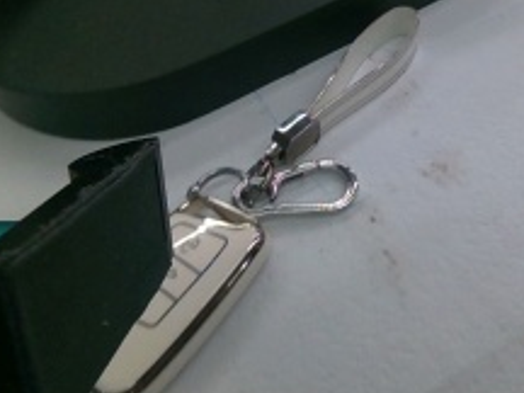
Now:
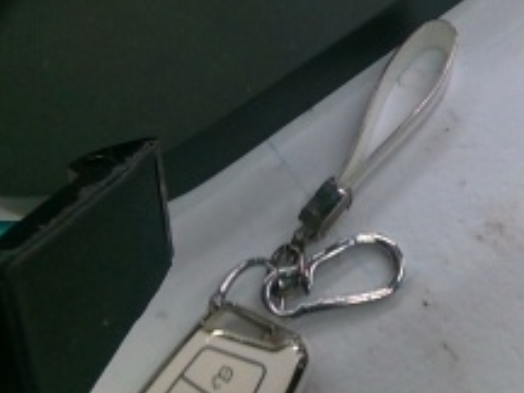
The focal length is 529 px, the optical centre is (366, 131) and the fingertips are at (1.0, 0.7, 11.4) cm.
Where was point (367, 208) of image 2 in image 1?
[331, 146]
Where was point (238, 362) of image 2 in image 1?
[205, 235]
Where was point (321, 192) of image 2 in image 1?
[291, 118]
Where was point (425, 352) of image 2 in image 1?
[368, 257]
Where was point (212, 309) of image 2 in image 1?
[190, 197]
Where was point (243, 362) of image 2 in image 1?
[209, 235]
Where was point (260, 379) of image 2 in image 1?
[221, 248]
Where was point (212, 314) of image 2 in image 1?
[189, 201]
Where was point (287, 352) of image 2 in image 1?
[247, 232]
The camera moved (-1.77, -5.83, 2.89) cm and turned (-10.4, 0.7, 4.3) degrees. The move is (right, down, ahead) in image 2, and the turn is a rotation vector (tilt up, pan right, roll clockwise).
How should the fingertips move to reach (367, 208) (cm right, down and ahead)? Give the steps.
Match in image 1: (331, 146)
Lens distortion: small
With the camera's turn undone = (331, 146) rotated by (10.4, -0.7, -4.3) degrees = (322, 52)
Parallax in y = 52 - 208 = -156 px
Pixels from centre = 52 - 131 = -79 px
Depth = (focal length * move down - pixels from centre * move ahead) / parallax = (529 * (-5.83) - (-79) * 2.89) / (-156) = (-3084.07 - (-228.31)) / (-156) = -2855.76 / (-156) = 18.3 cm
Right of the camera = (x - centre x) * depth / focal length = (367 - 366) * 18.3 / 529 = 0.0 cm
Down from the camera = (y - centre y) * depth / focal length = (208 - 131) * 18.3 / 529 = 2.7 cm
Offset = (right, down, depth) - fingertips = (0.0, 2.7, 18.3) - (1.0, 0.7, 11.4) = (-1.0, 2.0, 6.9) cm
Between the fingers? no
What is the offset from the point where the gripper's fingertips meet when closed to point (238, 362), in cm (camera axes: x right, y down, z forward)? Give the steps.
Match in image 1: (205, 235)
Lens distortion: small
With the camera's turn undone = (205, 235) rotated by (10.4, -0.7, -4.3) degrees = (206, 150)
Parallax in y = 150 - 362 = -212 px
Pixels from centre = 150 - 131 = 19 px
Depth = (focal length * move down - pixels from centre * move ahead) / parallax = (529 * (-5.83) - 19 * 2.89) / (-212) = (-3084.07 - 54.91) / (-212) = -3138.98 / (-212) = 14.8 cm
Right of the camera = (x - centre x) * depth / focal length = (238 - 366) * 14.8 / 529 = -3.6 cm
Down from the camera = (y - centre y) * depth / focal length = (362 - 131) * 14.8 / 529 = 6.5 cm
Offset = (right, down, depth) - fingertips = (-3.6, 6.5, 14.8) - (1.0, 0.7, 11.4) = (-4.6, 5.8, 3.4) cm
Between the fingers? no
